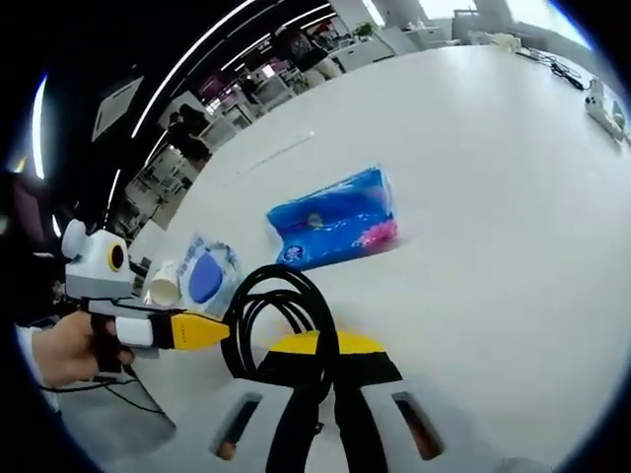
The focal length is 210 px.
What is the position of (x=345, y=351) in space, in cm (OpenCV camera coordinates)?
(0.9, 5.1, 8.6)

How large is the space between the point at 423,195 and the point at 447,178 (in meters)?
0.04

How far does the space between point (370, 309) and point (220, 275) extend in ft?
0.73

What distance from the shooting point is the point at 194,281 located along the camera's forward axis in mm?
304

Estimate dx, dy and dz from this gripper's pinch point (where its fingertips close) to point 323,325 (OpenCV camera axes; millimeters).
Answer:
(-12, -4, -9)

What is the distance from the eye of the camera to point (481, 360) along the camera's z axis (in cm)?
9.3

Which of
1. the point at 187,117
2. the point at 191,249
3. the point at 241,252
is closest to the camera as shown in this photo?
the point at 241,252

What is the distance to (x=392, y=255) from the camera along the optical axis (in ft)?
0.57

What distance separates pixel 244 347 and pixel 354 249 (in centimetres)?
13.1

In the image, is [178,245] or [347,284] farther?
[178,245]

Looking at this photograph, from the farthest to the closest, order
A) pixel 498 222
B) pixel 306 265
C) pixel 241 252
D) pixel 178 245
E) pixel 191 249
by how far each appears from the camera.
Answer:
pixel 178 245
pixel 191 249
pixel 241 252
pixel 306 265
pixel 498 222

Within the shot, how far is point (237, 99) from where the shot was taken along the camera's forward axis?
2650 mm

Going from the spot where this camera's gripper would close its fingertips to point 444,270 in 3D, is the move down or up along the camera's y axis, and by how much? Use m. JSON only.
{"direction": "up", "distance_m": 0.032}

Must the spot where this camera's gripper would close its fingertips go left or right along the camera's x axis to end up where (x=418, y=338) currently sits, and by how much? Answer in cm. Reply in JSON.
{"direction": "right", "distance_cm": 5.6}

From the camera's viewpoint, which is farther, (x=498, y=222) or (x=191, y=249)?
(x=191, y=249)

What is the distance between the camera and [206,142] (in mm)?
2327

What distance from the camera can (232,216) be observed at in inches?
14.93

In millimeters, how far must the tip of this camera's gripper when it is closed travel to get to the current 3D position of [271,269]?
67

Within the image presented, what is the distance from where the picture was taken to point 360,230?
0.19 meters

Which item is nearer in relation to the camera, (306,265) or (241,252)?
(306,265)

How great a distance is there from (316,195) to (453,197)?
0.457 ft

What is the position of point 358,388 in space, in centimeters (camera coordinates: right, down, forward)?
(1.2, 5.3, 6.0)

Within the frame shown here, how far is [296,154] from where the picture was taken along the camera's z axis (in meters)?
0.39

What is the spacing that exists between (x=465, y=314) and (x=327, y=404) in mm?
124

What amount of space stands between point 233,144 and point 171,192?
15.272ft

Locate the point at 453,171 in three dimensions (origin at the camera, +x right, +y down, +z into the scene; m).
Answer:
(0.138, -0.074, 0.186)

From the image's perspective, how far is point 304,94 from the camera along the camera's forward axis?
765mm
